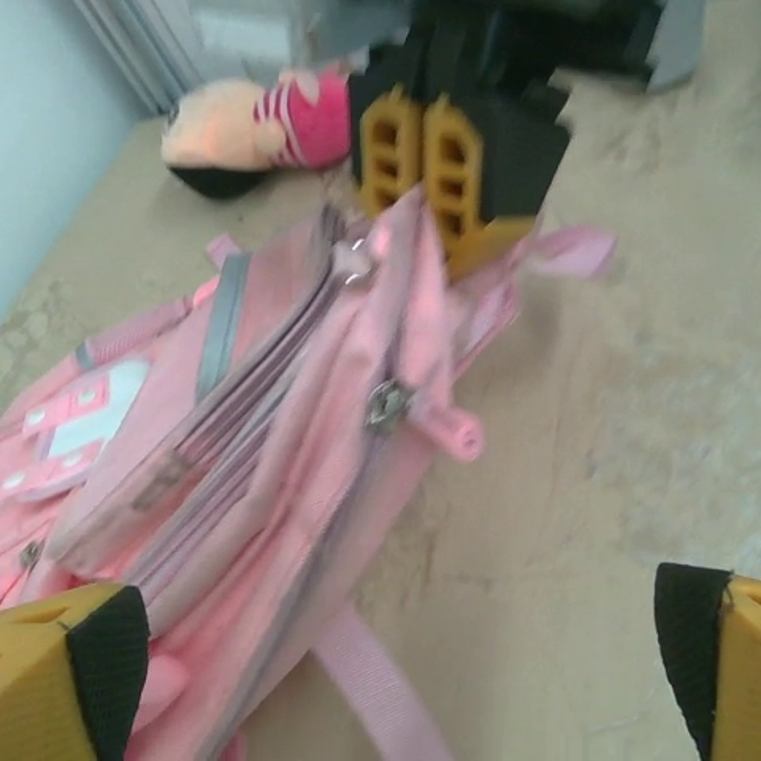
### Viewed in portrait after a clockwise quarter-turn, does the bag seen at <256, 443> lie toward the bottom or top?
top

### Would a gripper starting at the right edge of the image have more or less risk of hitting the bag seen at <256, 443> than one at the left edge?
less

